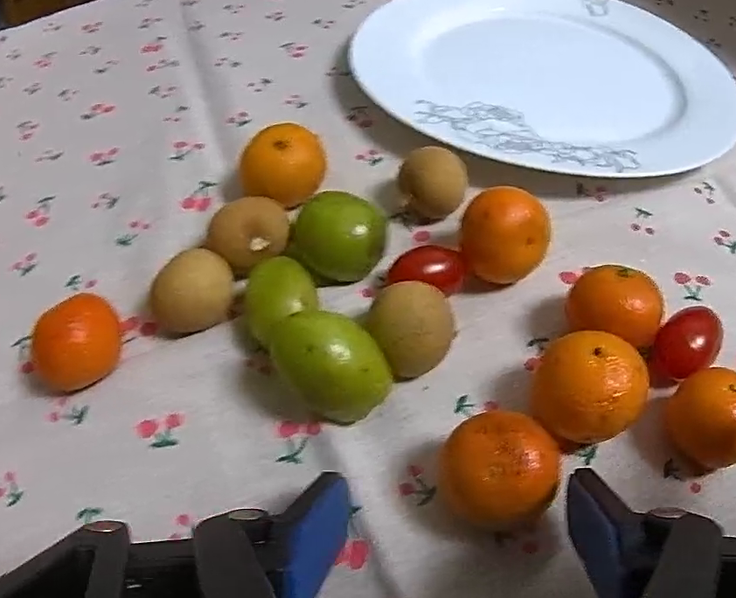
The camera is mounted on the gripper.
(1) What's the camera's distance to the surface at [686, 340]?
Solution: around 18.5 centimetres
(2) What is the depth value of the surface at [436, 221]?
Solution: around 24.8 centimetres
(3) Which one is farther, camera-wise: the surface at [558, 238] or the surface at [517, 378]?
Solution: the surface at [558, 238]
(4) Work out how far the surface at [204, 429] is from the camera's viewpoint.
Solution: around 19.2 centimetres
